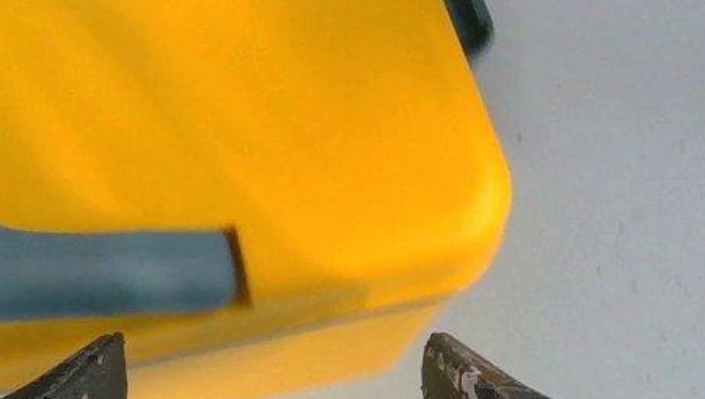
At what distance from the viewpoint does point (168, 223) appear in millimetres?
165

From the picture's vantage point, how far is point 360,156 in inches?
7.11

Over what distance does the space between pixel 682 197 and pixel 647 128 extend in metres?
0.039

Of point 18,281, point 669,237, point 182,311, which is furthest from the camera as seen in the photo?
point 669,237

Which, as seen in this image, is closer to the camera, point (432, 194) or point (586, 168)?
point (432, 194)

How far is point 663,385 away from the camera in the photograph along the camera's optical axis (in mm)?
304

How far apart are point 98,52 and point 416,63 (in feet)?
0.288

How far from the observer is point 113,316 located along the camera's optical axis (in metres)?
0.155

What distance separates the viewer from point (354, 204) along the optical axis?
0.175 metres

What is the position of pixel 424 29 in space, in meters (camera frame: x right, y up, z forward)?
(0.020, 0.048, 0.200)

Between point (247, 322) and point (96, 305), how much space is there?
38 millimetres

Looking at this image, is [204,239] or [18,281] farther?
[204,239]

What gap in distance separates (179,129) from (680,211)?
26.1 cm

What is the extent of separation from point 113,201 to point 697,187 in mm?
291

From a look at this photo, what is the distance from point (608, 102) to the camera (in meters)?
0.365

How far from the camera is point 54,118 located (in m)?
0.172

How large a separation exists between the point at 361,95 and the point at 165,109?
0.053 metres

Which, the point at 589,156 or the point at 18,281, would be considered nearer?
the point at 18,281

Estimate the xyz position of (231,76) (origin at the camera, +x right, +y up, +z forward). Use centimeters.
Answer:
(-3.3, 3.3, 18.6)

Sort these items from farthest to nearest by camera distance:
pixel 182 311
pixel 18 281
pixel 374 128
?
pixel 374 128 > pixel 182 311 > pixel 18 281

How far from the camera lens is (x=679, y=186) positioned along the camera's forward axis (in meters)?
0.347

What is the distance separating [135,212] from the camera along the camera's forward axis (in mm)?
165

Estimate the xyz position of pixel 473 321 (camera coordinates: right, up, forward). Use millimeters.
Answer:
(53, -55, 308)
